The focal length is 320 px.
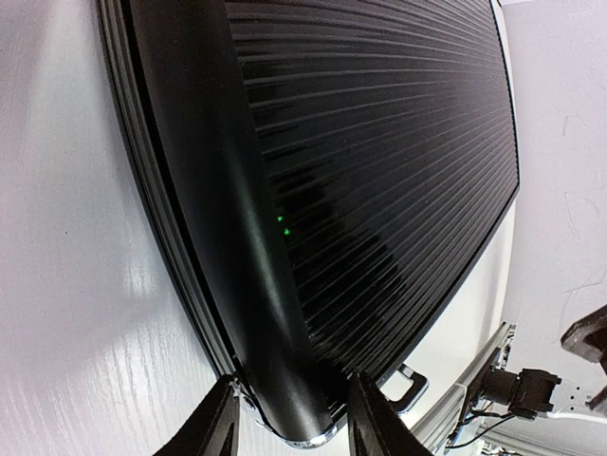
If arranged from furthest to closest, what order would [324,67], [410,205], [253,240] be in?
[410,205] > [324,67] > [253,240]

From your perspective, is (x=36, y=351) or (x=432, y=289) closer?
(x=36, y=351)

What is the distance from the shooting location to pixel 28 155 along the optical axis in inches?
3.12

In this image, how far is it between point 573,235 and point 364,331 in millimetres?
666

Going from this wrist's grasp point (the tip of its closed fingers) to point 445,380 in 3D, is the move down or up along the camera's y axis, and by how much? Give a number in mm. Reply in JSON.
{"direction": "down", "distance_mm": 154}

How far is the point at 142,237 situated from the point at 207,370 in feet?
0.219

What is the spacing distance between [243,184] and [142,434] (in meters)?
0.123

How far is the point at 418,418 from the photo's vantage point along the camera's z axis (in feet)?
1.043

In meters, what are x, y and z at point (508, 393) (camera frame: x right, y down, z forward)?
(0.372, 0.296, 0.422)

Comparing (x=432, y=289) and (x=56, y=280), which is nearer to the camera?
(x=56, y=280)

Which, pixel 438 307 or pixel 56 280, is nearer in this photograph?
pixel 56 280

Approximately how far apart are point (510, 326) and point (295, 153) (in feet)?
2.460

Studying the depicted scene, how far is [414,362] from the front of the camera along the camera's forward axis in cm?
27.7

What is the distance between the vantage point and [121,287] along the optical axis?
0.106 metres

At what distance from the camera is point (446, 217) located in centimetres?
14.2

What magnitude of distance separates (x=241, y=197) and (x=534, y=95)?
2.432 feet

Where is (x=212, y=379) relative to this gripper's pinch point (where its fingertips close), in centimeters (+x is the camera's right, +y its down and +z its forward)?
(-3.7, 1.9, 4.1)

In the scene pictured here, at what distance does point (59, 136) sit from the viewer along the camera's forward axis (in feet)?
0.281

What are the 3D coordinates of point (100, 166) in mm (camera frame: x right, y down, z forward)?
(-67, -19, 97)

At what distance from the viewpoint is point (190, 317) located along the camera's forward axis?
11.3 cm

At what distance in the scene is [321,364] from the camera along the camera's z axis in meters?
0.092

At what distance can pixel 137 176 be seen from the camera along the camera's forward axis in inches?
3.69

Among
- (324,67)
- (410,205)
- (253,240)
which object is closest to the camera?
(253,240)

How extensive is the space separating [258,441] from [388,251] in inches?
5.21

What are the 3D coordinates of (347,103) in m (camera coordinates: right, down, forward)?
(0.017, -0.039, 0.100)

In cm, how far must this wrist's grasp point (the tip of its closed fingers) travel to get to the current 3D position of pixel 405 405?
6.2

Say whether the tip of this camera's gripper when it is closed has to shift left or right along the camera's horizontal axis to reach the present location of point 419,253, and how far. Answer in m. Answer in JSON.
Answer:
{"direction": "right", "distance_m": 0.052}
